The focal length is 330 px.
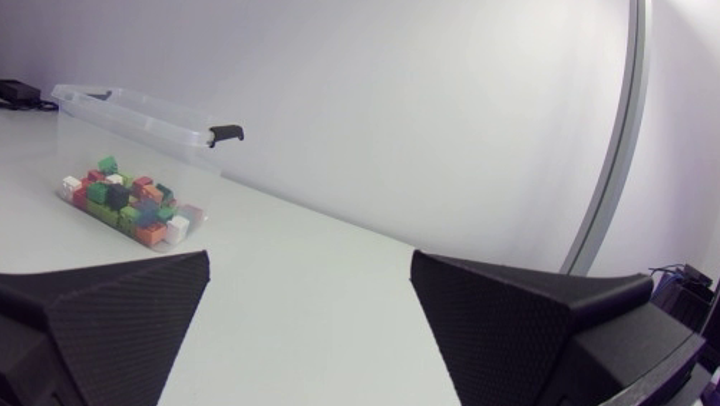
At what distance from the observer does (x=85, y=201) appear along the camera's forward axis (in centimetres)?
35.5

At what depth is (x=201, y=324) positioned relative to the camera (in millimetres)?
300

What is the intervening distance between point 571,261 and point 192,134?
0.778m

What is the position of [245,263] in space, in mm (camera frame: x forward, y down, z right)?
(457, 92, -166)

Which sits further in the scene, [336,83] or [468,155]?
[468,155]

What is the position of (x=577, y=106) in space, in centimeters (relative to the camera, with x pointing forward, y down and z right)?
(75.8, -25.3, 63.6)

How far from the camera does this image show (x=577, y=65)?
725mm

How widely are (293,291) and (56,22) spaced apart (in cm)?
125.4

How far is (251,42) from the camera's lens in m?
0.710

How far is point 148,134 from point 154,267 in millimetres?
337

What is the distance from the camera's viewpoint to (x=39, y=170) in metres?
0.381

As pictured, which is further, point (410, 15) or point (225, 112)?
point (225, 112)

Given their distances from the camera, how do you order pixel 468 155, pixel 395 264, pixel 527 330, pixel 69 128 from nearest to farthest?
pixel 527 330 < pixel 69 128 < pixel 395 264 < pixel 468 155

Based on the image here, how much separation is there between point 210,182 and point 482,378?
0.471m

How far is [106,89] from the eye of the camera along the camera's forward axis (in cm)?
42.4

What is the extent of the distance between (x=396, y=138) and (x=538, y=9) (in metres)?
0.562

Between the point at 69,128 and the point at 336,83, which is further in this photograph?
the point at 336,83

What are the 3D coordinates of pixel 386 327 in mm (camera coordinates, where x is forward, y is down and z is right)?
(437, 175, 41)

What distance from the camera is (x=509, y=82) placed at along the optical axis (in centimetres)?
74.3

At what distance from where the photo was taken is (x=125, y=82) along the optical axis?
724mm

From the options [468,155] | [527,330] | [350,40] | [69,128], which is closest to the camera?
[527,330]

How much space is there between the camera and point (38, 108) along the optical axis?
2.099 feet

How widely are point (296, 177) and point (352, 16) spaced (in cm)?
42.6
